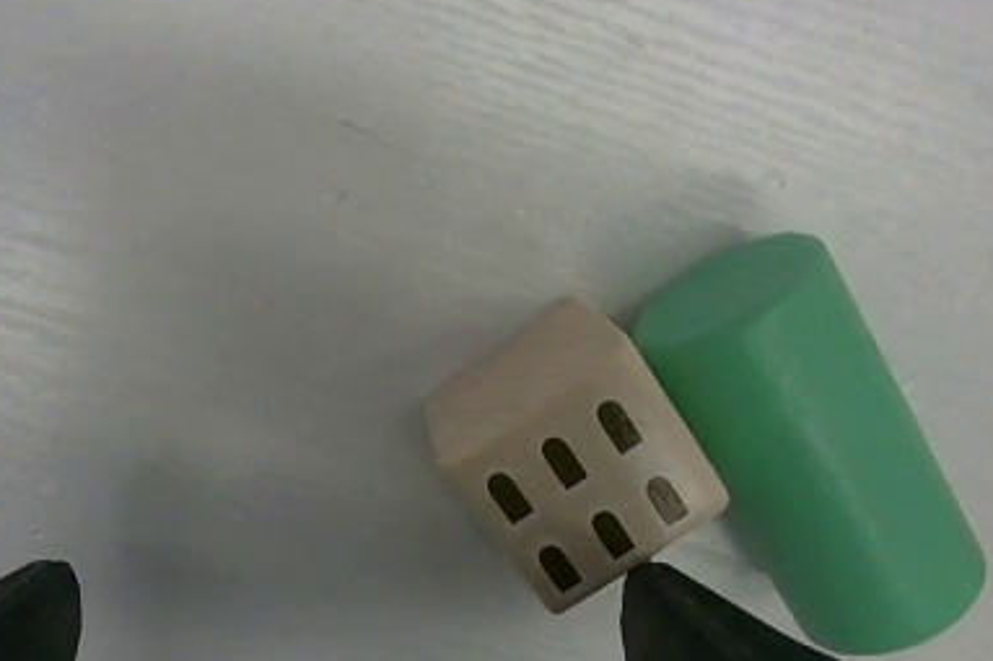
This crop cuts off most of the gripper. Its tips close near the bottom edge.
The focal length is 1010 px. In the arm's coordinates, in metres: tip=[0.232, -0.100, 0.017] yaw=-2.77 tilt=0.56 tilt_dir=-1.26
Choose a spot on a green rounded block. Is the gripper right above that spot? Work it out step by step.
Green rounded block: pixel (760, 348)
Where the gripper would land: (339, 582)
Offset right in the image ≈ 0.055 m
Offset up in the image ≈ 0.044 m
Image right, in the arm's axes = (cos(yaw), sin(yaw)) = (cos(-2.77), sin(-2.77)) = (-0.932, -0.363)
Image up, in the arm's axes = (-sin(yaw), cos(yaw)) = (0.363, -0.932)
Move = offset right × image right + offset up × image up = 0.055 × (-0.932, -0.363) + 0.044 × (0.363, -0.932) = (-0.035, -0.061) m
Target = tip + move = (0.232, -0.100) + (-0.035, -0.061) = (0.197, -0.161) m
Distance to move = √((-0.035)² + (-0.061)²) = 0.070 m
Lined up (within 0.02 m)? 0.070 ≥ 0.02, so no
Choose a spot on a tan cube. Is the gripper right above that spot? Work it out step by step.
Tan cube: pixel (561, 434)
Where the gripper would land: (339, 582)
Offset right in the image ≈ 0.030 m
Offset up in the image ≈ 0.032 m
Image right, in the arm's axes = (cos(yaw), sin(yaw)) = (cos(-2.77), sin(-2.77)) = (-0.932, -0.363)
Image up, in the arm's axes = (-sin(yaw), cos(yaw)) = (0.363, -0.932)
Move = offset right × image right + offset up × image up = 0.030 × (-0.932, -0.363) + 0.032 × (0.363, -0.932) = (-0.016, -0.041) m
Target = tip + move = (0.232, -0.100) + (-0.016, -0.041) = (0.216, -0.141) m
Distance to move = √((-0.016)² + (-0.041)²) = 0.044 m
Lined up (within 0.02 m)? 0.044 ≥ 0.02, so no
